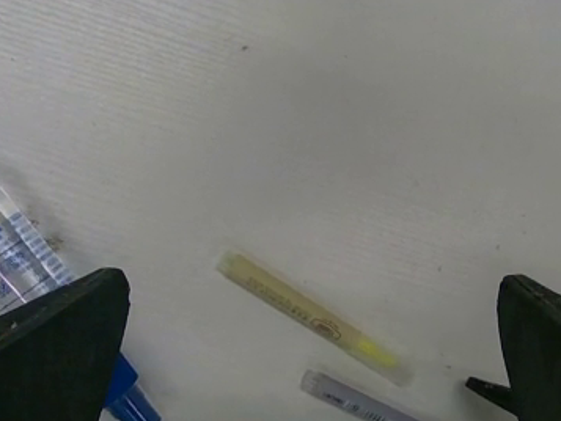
**I need the approach-axis distance from the fingertips to the yellow pen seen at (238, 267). (Unit: mm)**
Close to 87 millimetres.

**Find the left/right offset of the yellow pen relative to the tips of the gripper. (Unit: mm)**
40 millimetres to the left, more or less.

